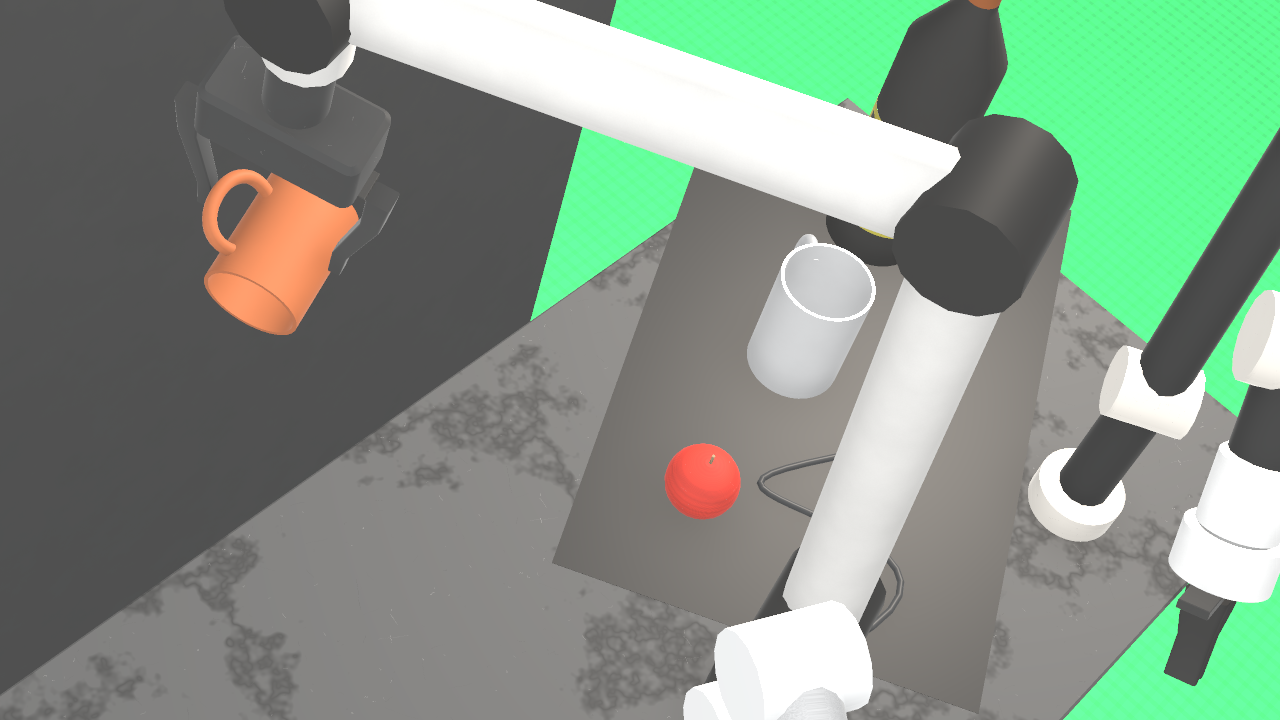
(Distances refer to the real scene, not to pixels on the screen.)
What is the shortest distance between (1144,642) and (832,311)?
4.126 ft

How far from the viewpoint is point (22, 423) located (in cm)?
173.0

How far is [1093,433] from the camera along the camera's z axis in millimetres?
1552

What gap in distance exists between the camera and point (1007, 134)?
3.313ft

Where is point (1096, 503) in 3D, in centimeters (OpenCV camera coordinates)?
(37.5, 11.8, 159.9)

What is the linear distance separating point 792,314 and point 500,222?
2.366 ft

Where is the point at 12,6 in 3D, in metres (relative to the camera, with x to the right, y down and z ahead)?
(-0.433, -0.244, 1.340)

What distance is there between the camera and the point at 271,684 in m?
1.401

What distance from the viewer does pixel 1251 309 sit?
1.173 m

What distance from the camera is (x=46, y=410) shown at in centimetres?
174.6

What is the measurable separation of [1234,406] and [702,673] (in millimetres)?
1755

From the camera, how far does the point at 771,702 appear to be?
1.133m

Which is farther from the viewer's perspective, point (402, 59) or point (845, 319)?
point (845, 319)

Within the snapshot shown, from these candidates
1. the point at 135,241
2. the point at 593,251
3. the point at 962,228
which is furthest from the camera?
the point at 593,251

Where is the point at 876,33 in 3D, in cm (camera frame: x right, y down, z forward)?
(40.3, -55.7, 331.6)

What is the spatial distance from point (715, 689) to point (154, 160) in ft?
2.284

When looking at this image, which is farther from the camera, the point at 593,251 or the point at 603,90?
the point at 593,251

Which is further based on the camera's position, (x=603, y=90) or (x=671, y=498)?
(x=671, y=498)

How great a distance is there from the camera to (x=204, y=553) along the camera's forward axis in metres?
1.451

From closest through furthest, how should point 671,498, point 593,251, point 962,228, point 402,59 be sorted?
point 962,228 < point 402,59 < point 671,498 < point 593,251

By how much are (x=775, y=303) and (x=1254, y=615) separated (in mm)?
1470

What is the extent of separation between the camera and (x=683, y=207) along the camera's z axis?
5.728ft

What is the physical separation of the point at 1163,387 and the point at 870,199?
551 millimetres
